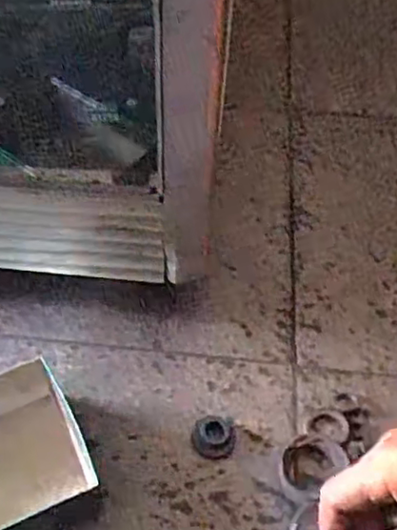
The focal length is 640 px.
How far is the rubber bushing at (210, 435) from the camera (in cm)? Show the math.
Opposite edges: (190, 437), (235, 437)
Real size ≈ 3.2 cm
Size in pixels = 235 - 190 = 45 px
Distance = focal length * real size / size in pixels = 640 * 3.2 / 45 = 45.5 cm
